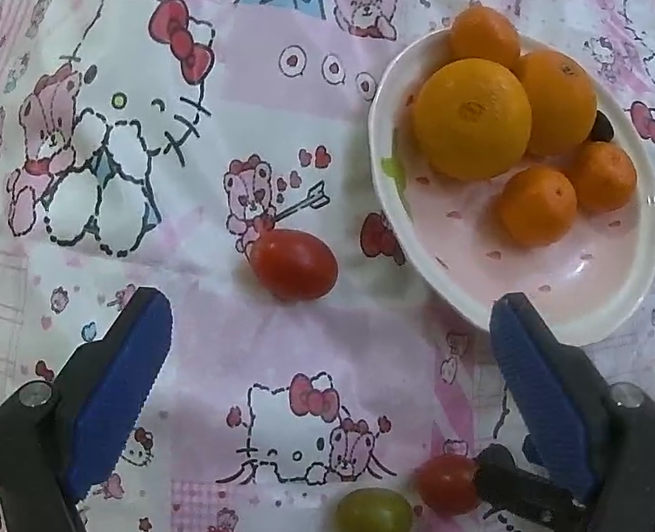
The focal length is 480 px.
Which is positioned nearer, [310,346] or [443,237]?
[310,346]

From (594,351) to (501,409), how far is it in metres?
0.068

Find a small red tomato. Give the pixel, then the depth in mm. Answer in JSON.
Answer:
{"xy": [446, 484], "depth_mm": 197}

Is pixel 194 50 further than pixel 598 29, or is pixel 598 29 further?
pixel 598 29

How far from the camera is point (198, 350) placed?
0.196 m

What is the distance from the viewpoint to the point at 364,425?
213 mm

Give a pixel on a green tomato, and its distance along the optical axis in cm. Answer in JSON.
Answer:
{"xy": [372, 518], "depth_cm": 18.5}

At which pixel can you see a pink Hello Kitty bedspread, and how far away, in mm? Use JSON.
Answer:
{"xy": [187, 77], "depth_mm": 210}

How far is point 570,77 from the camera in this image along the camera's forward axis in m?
0.227

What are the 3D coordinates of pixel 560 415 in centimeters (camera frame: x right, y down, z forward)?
(4.1, 2.9, 7.6)

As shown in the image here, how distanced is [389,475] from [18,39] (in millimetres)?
298

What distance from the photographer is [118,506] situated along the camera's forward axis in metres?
0.169

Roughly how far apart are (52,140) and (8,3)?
0.123 metres

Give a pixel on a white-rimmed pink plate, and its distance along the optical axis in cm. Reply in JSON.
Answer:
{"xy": [622, 302], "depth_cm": 23.2}

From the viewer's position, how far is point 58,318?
0.175 metres

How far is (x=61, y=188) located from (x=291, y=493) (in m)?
0.167

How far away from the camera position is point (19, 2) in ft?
0.685

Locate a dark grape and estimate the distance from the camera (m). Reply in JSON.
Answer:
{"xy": [603, 125], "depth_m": 0.256}

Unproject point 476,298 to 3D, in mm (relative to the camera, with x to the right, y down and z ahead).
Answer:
(71, 18, 224)

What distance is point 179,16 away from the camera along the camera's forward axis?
209mm

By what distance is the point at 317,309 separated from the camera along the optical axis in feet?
0.723

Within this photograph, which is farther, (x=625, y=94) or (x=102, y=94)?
(x=625, y=94)
